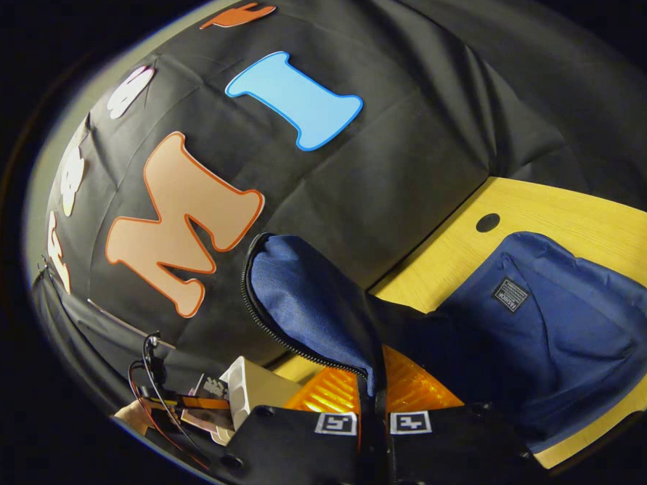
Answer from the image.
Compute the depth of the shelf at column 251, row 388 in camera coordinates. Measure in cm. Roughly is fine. 34 centimetres
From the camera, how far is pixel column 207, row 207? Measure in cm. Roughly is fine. 42 centimetres
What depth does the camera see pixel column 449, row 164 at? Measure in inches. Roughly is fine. 17 inches
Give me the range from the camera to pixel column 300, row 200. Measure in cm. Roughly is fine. 44 centimetres
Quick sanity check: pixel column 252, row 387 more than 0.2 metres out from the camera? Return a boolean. true
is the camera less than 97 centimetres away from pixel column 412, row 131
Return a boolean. true
